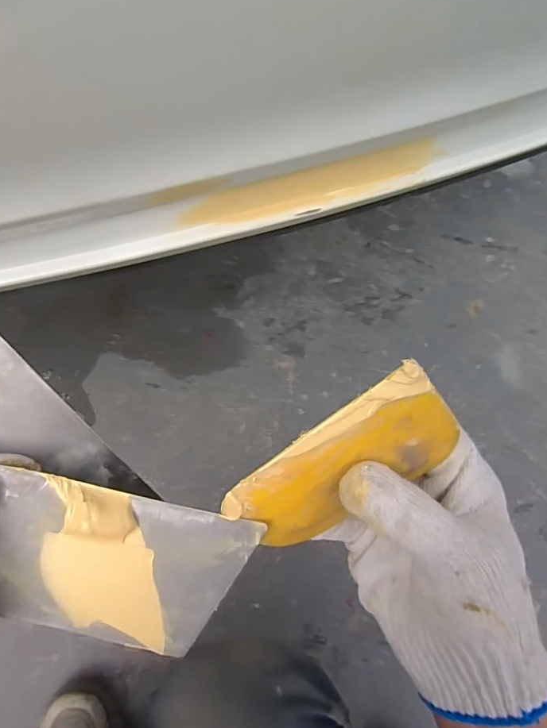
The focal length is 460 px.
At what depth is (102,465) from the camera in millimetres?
213

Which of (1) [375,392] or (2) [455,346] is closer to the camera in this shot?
(1) [375,392]

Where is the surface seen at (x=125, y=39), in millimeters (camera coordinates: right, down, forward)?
(-69, -146, 209)

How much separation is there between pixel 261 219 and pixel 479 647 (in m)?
0.23

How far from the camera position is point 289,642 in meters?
0.56

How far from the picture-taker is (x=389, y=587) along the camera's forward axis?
230mm

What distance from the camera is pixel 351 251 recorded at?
0.71 metres

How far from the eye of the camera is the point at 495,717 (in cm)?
20.3

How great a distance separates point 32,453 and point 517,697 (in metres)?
0.24

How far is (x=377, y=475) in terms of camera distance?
0.19 meters

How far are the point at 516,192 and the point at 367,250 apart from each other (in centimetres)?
25.1

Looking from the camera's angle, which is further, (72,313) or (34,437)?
(72,313)

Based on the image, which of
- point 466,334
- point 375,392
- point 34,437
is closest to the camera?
point 375,392

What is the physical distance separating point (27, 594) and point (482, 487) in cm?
21.7

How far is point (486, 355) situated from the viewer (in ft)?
2.24

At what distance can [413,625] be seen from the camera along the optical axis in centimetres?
21.5

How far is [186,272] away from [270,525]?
548 mm

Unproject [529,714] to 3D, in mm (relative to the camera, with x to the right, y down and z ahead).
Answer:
(108, 152, 201)

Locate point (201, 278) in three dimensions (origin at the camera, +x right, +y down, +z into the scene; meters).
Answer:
(-0.114, -0.129, 0.695)

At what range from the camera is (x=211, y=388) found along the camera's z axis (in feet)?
2.13

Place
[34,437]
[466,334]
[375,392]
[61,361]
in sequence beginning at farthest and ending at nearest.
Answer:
[466,334] > [61,361] > [34,437] > [375,392]

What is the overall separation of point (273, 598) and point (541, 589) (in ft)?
1.09

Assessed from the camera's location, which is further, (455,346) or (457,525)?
(455,346)
